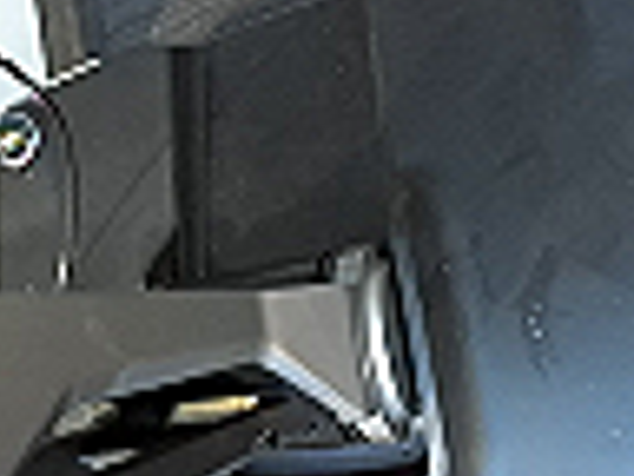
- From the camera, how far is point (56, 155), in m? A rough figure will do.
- around 0.55 m
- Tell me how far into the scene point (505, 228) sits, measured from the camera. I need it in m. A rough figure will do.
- around 0.39 m
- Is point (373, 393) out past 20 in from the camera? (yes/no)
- no
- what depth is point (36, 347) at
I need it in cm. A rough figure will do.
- around 14 cm
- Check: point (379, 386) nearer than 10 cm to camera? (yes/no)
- no
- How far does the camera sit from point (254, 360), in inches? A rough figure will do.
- around 10 in
